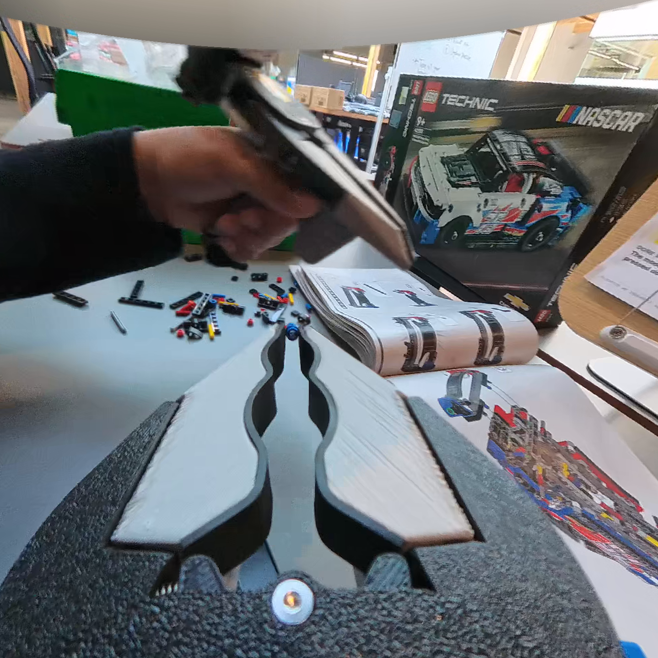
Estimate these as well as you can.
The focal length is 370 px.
Input: Looking at this photo, would you say the point at [191, 493] is nearer to the camera than the grey table near [13, 401]? True or false?
Output: True.
Input: Can you tell how far the point at [471, 106] is from the camera (cm)?
Output: 60.8
Input: From where this photo was taken, how far away is the point at [512, 551] (cm)?
Output: 6.2
Input: Find which of the point at [324, 99] and the point at [591, 121] lies farther from the camera.
Output: point at [324, 99]
Input: The point at [639, 360] further away than the point at [366, 257]? True or false?
Output: False.
